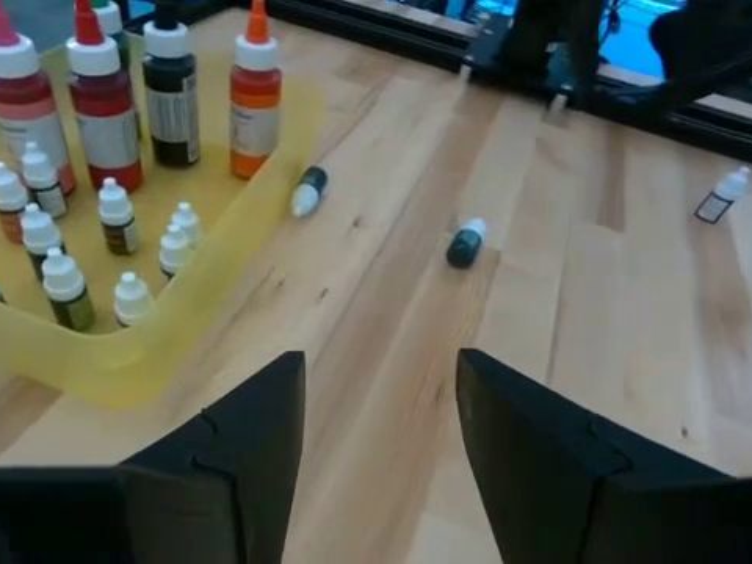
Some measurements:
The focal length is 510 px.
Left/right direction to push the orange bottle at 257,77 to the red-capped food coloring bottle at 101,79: left.
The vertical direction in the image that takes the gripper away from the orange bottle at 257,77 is down.
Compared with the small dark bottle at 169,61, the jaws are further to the right in the image.
